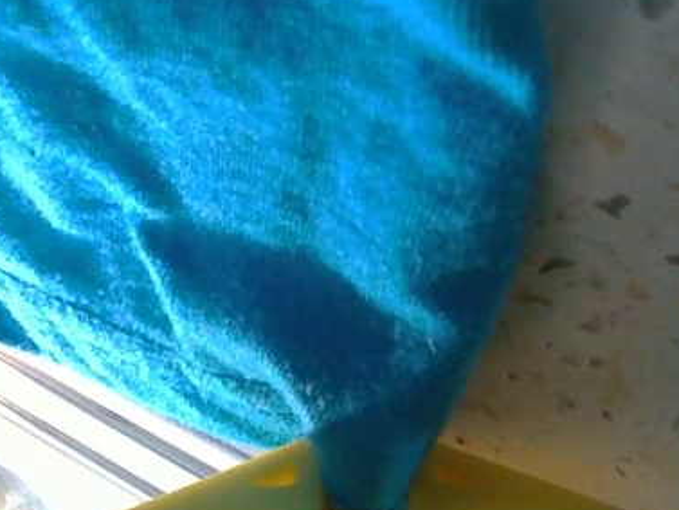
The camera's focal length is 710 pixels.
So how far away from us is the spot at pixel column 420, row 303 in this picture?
approximately 6.5 cm

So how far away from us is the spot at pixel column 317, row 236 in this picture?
approximately 6.9 cm

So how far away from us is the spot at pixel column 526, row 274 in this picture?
approximately 6.4 cm

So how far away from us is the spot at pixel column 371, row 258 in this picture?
approximately 6.5 cm

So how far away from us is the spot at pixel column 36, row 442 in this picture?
approximately 19.7 cm

